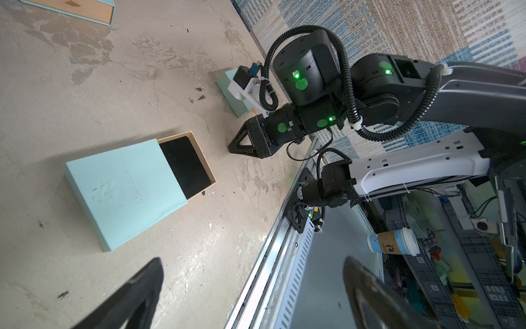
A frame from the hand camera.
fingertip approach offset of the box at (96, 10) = 25.7 centimeters.
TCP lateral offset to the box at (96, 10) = Left 22.3 centimeters.
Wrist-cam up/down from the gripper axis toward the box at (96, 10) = Up.
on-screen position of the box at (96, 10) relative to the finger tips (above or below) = Above.
